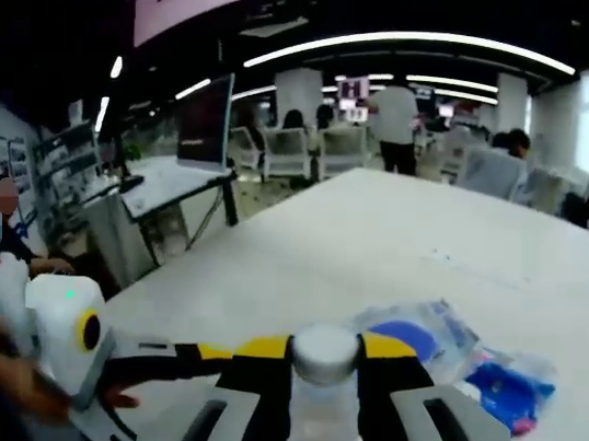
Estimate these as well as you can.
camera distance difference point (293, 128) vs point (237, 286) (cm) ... 172.0
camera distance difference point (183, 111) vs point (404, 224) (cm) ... 13.0
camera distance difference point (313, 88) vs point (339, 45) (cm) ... 77.9
